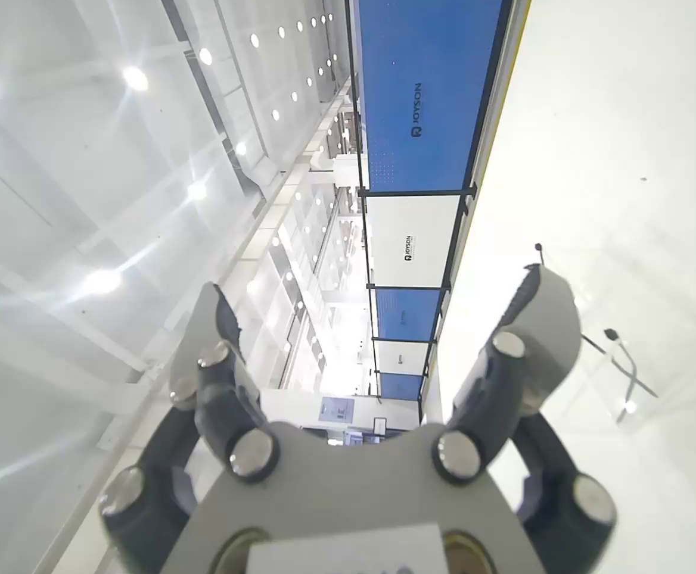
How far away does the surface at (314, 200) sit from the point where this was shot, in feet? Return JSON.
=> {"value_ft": 26.3}
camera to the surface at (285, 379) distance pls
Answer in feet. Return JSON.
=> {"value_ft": 23.6}
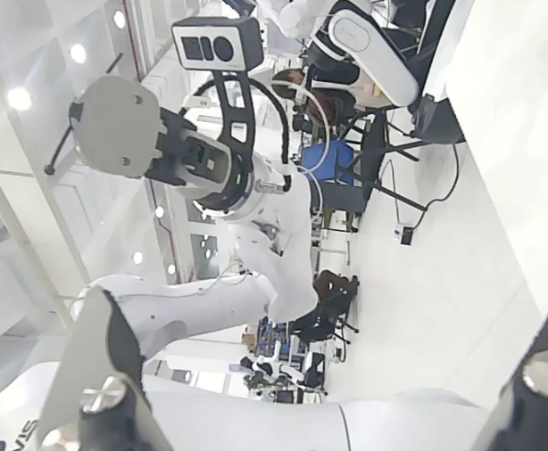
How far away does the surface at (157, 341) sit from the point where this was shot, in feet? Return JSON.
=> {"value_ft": 2.1}
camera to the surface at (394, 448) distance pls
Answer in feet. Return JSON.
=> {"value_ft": 1.3}
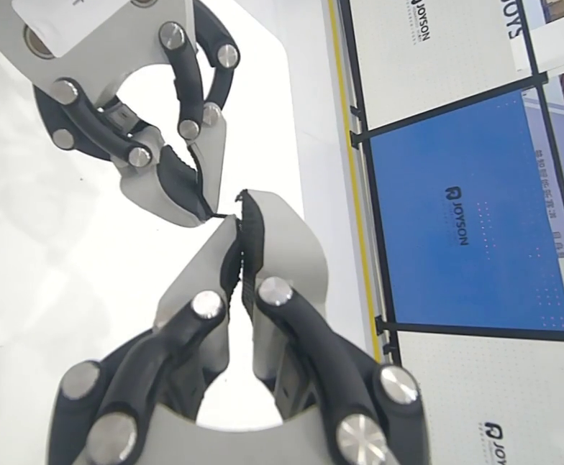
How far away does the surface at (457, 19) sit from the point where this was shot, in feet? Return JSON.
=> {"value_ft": 7.1}
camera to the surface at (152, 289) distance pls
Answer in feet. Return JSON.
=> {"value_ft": 1.0}
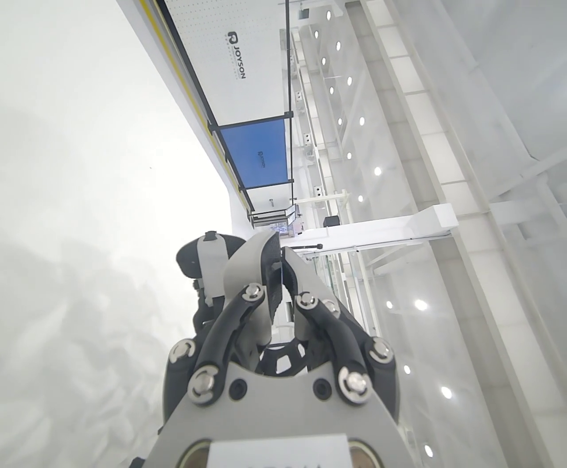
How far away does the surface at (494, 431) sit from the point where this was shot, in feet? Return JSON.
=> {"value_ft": 9.2}
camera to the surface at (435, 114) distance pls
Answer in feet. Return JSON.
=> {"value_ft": 13.0}
